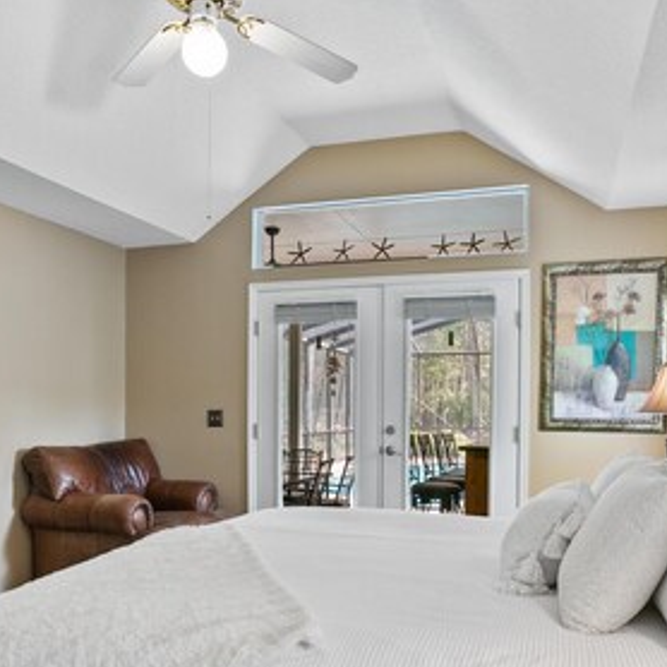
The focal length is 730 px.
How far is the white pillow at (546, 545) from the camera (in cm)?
186.8
